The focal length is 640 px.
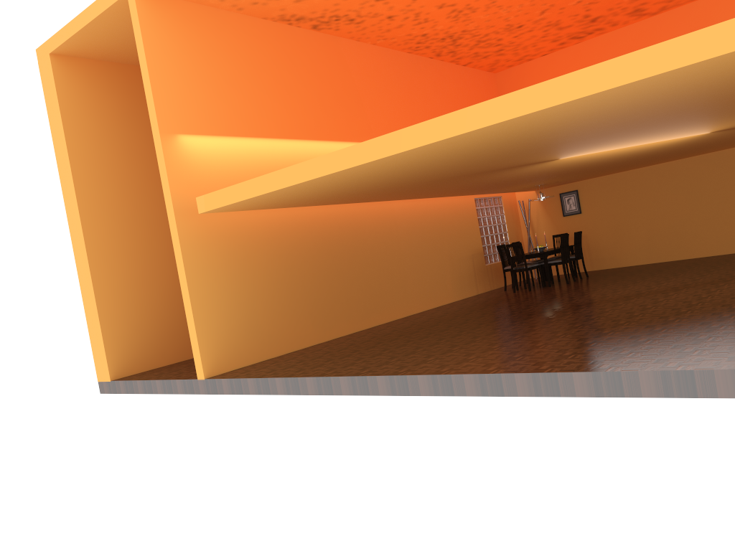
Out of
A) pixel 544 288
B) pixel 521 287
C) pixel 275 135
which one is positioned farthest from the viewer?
pixel 521 287

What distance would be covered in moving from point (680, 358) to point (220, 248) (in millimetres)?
4865

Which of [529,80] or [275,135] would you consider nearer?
[275,135]

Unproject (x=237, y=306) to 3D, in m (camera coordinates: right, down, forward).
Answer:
(-1.48, 0.36, 7.25)

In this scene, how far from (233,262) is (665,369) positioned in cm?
484

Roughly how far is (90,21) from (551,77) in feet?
27.1

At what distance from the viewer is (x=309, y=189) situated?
6049 mm

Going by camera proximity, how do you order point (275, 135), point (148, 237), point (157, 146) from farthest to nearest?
point (148, 237)
point (275, 135)
point (157, 146)

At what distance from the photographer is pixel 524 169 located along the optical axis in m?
7.86

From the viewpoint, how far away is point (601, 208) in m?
11.8

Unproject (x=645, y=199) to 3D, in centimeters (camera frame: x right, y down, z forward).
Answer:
(494, -135, 1132)

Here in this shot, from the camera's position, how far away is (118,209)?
27.7 ft

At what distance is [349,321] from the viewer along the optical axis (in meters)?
8.65

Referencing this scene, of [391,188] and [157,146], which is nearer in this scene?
[157,146]

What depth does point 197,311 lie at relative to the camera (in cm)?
683

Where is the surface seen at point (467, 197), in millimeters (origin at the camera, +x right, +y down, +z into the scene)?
(1796, -1397, 11417)

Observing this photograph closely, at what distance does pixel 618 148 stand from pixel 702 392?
426 centimetres

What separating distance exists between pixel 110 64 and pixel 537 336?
670 centimetres

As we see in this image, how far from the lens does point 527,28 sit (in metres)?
10.3

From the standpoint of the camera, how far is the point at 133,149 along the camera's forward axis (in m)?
8.72

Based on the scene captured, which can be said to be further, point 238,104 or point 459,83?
point 459,83

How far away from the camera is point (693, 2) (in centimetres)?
1044

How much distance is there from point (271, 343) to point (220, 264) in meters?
1.14
